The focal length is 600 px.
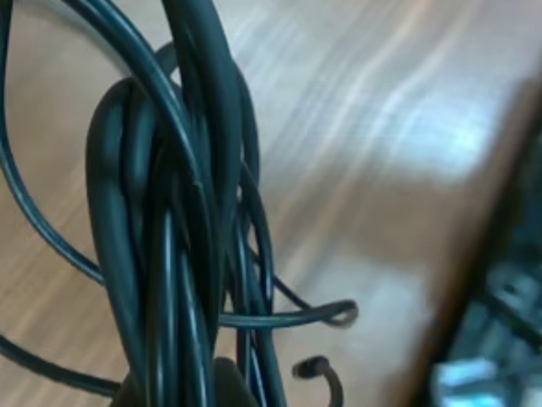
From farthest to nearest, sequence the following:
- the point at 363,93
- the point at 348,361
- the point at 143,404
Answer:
the point at 363,93, the point at 348,361, the point at 143,404

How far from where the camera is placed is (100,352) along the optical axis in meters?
0.277

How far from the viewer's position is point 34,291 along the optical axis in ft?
0.877

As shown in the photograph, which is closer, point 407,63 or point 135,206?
point 135,206

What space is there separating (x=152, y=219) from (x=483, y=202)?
1.182 ft

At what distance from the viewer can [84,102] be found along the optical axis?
29.4 centimetres

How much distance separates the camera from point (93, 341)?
0.276 m

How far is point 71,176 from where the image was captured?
284 millimetres

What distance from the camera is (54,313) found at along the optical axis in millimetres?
270

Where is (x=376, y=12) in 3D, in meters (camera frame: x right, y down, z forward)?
(0.067, -0.125, 0.398)

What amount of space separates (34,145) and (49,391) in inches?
4.53

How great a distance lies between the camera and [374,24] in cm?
39.5

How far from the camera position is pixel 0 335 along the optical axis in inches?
10.11

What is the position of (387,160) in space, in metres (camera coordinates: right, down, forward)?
(0.069, -0.027, 0.379)

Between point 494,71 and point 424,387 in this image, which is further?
point 494,71

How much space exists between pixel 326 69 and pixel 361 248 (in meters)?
0.110

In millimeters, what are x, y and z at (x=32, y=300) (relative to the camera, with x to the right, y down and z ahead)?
(-110, 45, 266)

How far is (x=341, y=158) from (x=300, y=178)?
0.032 m

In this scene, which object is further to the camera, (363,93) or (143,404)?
(363,93)

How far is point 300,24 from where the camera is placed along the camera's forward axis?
367mm

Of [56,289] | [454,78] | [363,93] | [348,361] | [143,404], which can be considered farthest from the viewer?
[454,78]

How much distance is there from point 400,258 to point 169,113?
0.304 m
